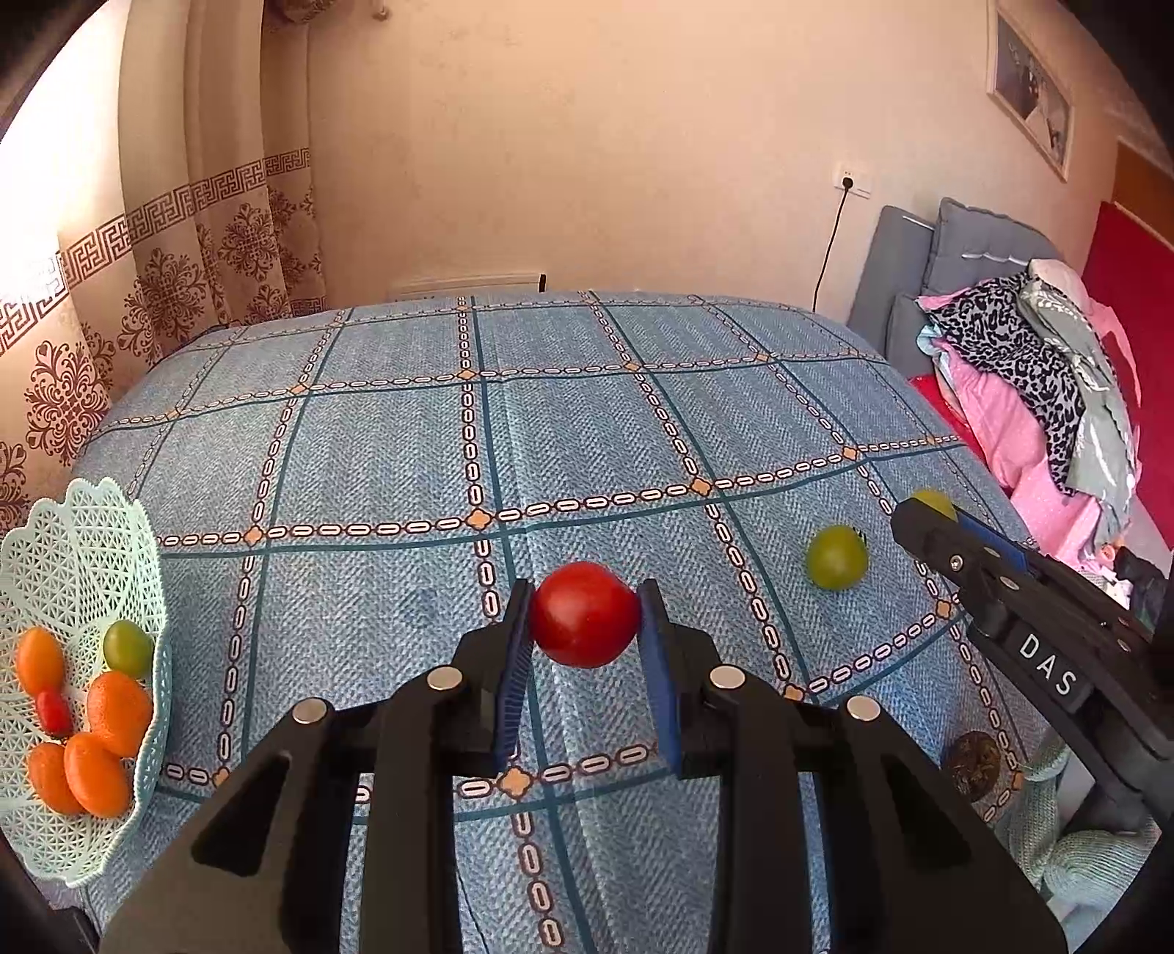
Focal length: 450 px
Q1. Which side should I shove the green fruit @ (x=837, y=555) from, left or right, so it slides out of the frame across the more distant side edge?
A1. Right

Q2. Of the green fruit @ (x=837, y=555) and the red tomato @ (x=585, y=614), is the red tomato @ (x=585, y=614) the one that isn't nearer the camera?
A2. No

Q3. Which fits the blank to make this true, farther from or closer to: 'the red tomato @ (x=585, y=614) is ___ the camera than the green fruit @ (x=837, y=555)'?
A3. Closer to

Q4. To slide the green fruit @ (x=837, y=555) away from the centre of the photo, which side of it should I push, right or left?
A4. Left

